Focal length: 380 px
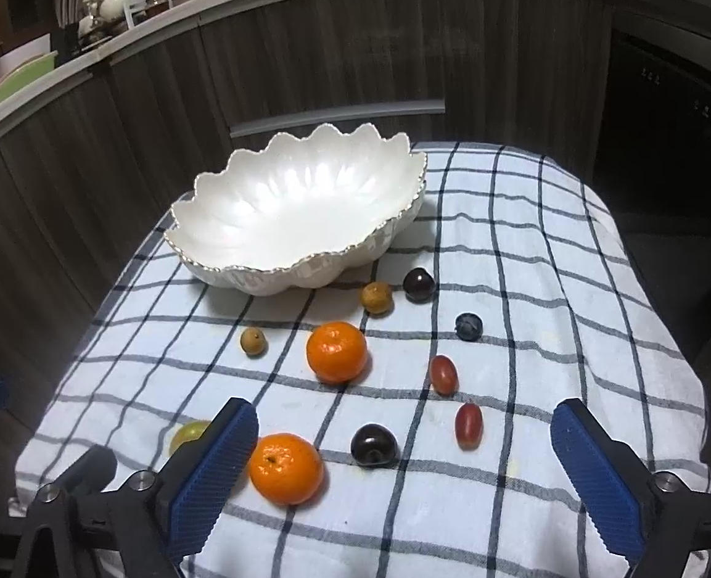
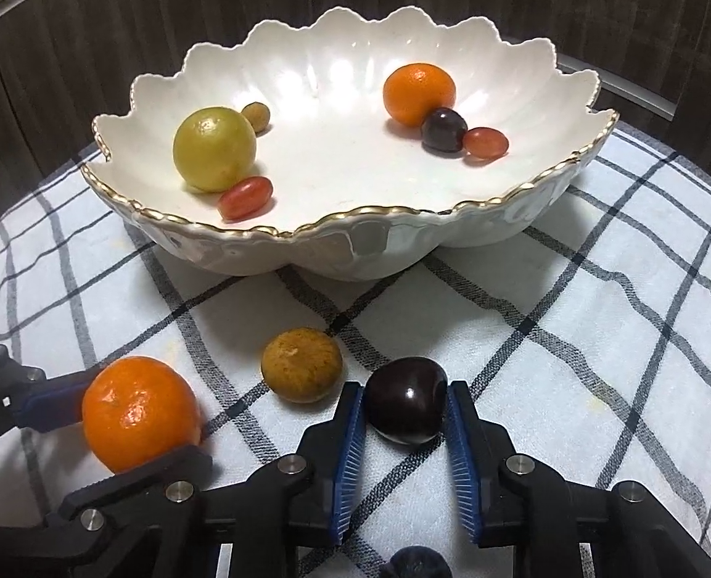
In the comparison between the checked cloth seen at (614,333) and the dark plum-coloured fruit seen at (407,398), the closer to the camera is the dark plum-coloured fruit.
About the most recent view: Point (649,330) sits 130 mm from the camera.
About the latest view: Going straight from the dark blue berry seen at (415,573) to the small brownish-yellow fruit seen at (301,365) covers 73 mm.
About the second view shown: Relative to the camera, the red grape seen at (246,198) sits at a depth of 181 mm.
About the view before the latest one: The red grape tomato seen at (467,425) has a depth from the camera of 218 mm.
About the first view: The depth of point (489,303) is 300 mm.
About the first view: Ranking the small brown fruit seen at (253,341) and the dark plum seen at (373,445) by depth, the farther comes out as the small brown fruit.
